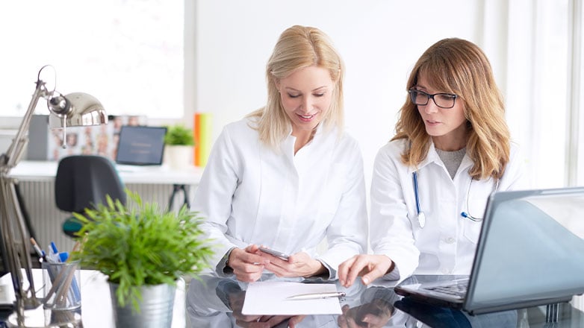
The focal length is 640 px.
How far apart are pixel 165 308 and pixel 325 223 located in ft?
2.96

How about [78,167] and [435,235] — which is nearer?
[435,235]

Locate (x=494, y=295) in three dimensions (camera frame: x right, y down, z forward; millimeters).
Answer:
(394, 256, 1240)

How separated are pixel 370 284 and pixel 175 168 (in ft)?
8.41

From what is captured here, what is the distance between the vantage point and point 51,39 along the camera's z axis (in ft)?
14.3

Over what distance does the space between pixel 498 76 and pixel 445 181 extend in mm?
2522

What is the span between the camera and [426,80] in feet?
6.00

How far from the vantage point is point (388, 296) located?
1464 mm

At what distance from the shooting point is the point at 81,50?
14.3ft

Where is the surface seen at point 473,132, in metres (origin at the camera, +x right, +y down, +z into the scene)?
(0.54, -0.09, 1.90)

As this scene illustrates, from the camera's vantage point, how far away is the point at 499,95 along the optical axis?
1899 mm

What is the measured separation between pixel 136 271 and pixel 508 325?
2.42 ft

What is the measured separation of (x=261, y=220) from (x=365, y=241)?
1.05ft

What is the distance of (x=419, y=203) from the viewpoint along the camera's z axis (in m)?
1.88

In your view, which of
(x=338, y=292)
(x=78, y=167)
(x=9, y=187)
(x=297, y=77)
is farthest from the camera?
(x=78, y=167)

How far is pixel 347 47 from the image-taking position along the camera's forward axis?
4094 mm

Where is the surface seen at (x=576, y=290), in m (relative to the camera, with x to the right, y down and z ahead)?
(0.59, 0.26, 1.32)

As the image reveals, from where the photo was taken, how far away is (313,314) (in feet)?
4.21

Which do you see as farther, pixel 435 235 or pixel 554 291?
pixel 435 235

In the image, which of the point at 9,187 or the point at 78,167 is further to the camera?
the point at 78,167

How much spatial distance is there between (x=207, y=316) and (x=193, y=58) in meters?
3.22

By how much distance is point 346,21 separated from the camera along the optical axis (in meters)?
4.08

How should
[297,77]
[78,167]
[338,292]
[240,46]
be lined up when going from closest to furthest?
[338,292], [297,77], [78,167], [240,46]
